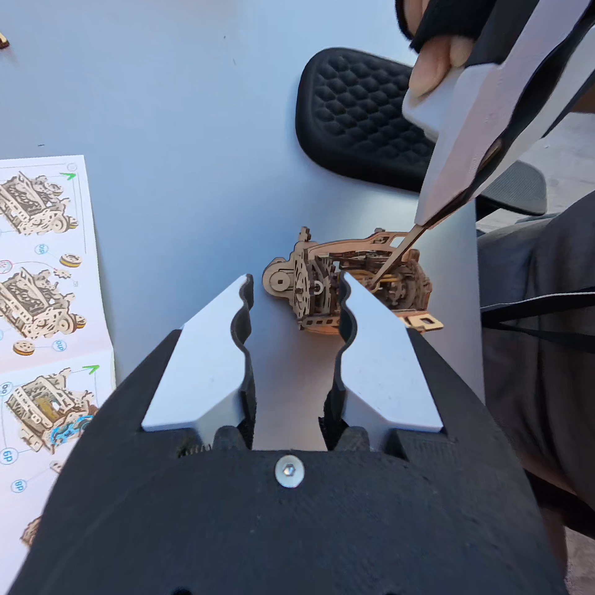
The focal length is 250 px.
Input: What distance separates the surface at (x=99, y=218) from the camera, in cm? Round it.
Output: 19 cm.
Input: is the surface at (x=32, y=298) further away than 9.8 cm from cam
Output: Yes.
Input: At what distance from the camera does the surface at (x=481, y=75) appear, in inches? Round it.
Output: 4 in.
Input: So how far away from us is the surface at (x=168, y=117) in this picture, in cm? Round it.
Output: 21 cm.
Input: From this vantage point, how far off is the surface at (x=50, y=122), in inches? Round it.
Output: 8 in.
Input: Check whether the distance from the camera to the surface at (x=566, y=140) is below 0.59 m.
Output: No.
